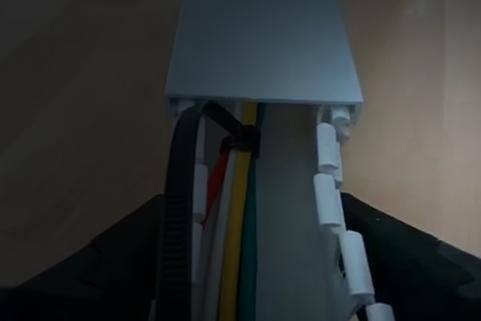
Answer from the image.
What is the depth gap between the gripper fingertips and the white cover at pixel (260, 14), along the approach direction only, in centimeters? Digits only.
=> 2.7
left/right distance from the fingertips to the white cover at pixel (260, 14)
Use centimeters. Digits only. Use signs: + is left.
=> -0.2
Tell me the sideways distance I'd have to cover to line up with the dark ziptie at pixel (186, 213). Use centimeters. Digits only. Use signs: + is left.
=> 1.6
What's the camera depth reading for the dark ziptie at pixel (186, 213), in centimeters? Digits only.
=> 7.0
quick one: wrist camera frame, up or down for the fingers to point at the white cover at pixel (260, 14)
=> up
